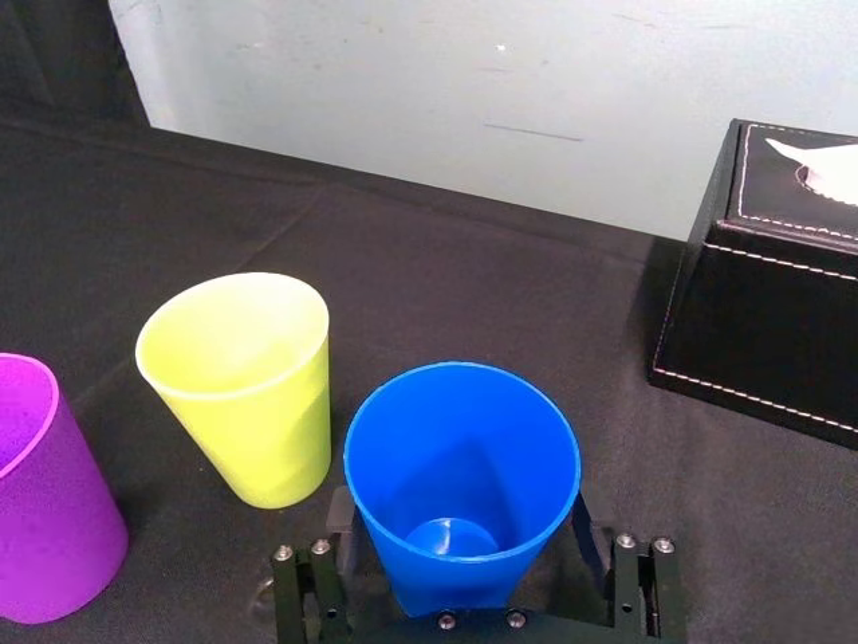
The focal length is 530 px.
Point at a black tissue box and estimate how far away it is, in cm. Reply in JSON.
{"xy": [771, 287], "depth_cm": 21.2}
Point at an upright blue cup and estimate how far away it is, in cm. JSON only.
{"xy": [463, 458], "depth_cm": 18.2}
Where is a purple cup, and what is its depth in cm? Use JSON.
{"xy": [34, 498], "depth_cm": 14.8}
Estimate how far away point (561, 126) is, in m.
0.612
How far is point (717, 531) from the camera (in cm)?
21.3
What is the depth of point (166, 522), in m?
0.215
